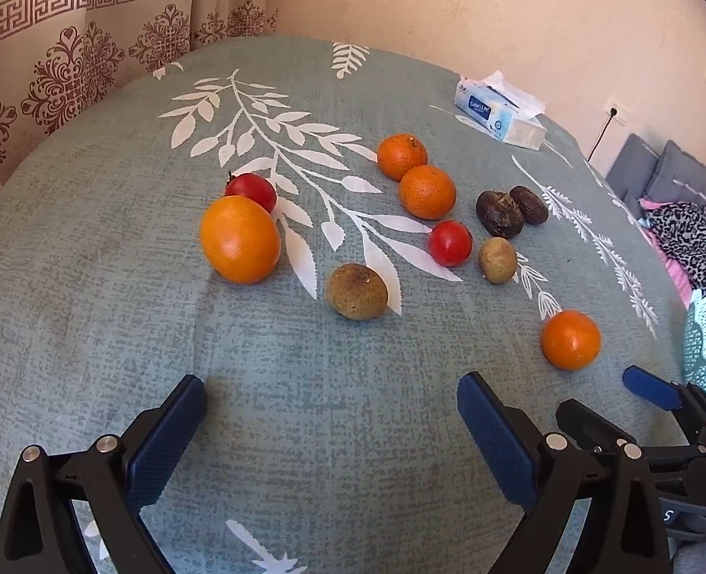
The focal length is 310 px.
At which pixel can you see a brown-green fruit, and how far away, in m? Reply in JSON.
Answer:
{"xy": [356, 291], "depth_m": 0.135}

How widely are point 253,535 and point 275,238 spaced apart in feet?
0.403

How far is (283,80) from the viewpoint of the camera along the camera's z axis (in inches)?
12.69

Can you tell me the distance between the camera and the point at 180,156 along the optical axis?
0.632 feet

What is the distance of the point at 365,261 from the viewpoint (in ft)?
0.566

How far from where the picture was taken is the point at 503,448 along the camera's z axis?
7.5 cm

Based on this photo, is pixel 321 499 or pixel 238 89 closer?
pixel 321 499

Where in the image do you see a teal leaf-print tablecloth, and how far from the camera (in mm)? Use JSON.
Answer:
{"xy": [79, 308], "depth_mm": 107}

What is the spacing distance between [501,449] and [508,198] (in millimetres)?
194

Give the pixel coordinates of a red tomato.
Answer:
[251, 191]

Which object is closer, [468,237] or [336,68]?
[468,237]

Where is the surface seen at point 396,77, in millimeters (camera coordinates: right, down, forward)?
(74, -325, 409)

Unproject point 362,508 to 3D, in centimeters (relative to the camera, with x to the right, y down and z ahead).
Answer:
(0.5, 8.2, 9.5)

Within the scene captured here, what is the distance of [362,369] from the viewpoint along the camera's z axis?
5.16 inches

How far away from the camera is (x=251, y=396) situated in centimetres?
11.2

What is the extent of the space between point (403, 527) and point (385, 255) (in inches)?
5.50

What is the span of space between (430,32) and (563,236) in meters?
1.052

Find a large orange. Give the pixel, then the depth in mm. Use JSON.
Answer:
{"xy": [239, 239], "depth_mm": 125}

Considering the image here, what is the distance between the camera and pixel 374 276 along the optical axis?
14.1 cm

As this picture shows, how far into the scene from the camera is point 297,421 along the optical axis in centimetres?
11.1

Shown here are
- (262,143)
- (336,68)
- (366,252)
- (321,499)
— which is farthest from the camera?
(336,68)
